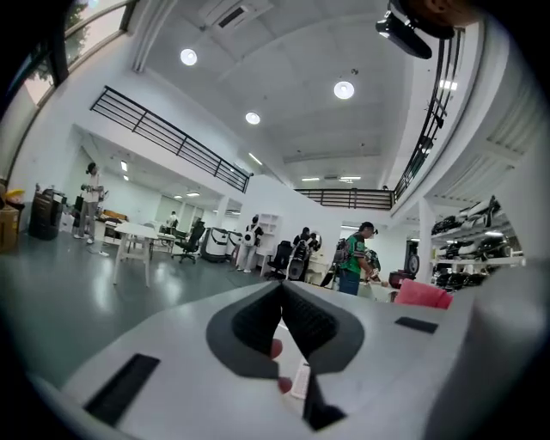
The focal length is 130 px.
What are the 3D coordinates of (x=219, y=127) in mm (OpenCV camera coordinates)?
(-2241, -3480, 4096)

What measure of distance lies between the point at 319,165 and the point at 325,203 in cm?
218.3

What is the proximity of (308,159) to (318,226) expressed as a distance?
3.845 meters

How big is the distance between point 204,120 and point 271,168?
347.1 centimetres

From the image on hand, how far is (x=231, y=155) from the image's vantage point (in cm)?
474.0

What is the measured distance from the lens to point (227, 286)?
2.356 m

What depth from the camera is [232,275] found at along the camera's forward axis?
3.076 meters

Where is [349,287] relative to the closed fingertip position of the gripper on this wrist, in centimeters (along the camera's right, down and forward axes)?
(100.0, 92.7, 148.2)

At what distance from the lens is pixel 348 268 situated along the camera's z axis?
1661mm

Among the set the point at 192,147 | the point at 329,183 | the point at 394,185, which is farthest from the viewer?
the point at 329,183

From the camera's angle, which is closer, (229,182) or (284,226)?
(284,226)

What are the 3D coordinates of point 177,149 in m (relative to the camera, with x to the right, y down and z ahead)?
(-2.942, -2.037, 2.949)

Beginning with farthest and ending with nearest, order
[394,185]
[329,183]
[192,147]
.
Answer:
[329,183]
[394,185]
[192,147]

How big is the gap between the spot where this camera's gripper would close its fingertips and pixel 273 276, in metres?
3.986

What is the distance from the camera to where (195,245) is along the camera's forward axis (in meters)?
3.083

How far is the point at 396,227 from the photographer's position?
12.851ft

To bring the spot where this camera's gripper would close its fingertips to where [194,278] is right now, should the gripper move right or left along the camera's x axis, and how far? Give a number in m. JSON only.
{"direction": "left", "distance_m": 1.732}

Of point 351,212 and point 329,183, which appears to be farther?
point 329,183

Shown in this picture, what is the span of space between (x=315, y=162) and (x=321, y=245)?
4356 millimetres

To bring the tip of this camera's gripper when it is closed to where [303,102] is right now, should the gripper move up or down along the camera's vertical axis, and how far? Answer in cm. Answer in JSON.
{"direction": "up", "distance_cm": 398.1}

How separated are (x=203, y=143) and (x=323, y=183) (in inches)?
222.59

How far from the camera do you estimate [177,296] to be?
1.462m

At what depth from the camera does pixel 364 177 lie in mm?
5542

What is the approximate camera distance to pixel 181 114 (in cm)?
286.9

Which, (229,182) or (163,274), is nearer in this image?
(163,274)

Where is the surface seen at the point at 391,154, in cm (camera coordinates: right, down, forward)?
(431.4, -247.7, 372.2)

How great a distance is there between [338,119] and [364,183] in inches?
129.21
